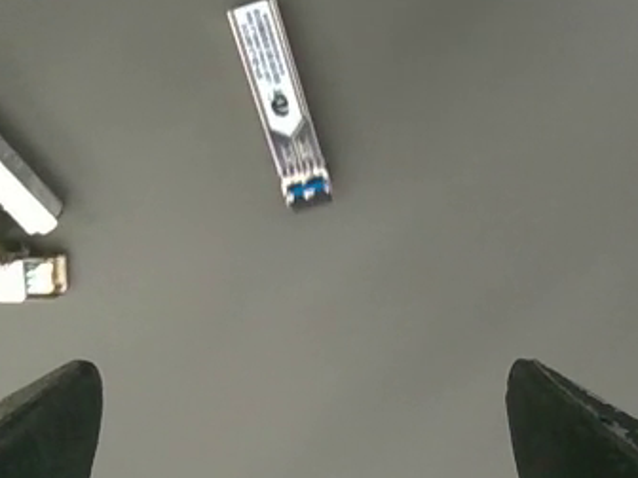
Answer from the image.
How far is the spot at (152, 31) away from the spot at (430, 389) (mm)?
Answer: approximately 149 millimetres
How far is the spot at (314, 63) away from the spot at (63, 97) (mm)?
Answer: approximately 69 millimetres
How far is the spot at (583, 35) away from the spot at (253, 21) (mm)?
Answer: approximately 93 millimetres
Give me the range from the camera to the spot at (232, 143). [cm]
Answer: approximately 21.5 centimetres
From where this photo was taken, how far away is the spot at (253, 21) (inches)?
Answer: approximately 7.8 inches
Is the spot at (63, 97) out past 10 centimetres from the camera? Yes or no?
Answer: yes
